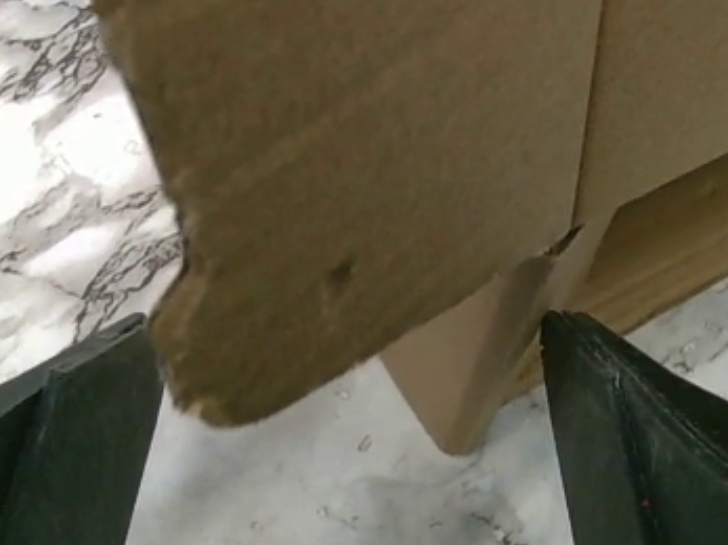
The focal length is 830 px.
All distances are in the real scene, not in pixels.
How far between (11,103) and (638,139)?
171mm

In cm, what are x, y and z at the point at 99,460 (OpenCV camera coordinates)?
(-3.7, 2.7, 11.9)

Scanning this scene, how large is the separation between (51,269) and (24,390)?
0.092 metres

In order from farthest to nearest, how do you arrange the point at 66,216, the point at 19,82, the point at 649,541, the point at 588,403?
the point at 19,82, the point at 66,216, the point at 588,403, the point at 649,541

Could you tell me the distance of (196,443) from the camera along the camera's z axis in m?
0.172

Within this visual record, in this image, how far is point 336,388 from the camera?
178 mm

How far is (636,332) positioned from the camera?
0.185 meters

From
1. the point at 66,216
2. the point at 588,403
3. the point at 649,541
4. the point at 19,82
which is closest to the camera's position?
the point at 649,541

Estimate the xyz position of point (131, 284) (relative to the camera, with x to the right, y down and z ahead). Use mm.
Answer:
(-53, 2, 190)

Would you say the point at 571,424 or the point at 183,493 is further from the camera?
the point at 183,493

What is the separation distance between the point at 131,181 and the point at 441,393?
0.095m

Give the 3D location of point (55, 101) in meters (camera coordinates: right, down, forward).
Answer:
(-0.081, -0.045, 0.216)

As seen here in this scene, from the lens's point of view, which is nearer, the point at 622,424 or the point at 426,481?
the point at 622,424

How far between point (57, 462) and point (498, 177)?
6.4 cm

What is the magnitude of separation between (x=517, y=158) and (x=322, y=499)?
0.318 feet

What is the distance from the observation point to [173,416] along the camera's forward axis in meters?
0.175

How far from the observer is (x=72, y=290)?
7.43 inches

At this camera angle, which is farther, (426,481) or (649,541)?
(426,481)

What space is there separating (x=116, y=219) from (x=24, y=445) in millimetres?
110

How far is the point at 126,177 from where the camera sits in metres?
0.204

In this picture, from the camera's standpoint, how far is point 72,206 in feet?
0.656

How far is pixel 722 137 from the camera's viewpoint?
0.118 metres

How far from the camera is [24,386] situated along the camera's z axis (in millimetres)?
107
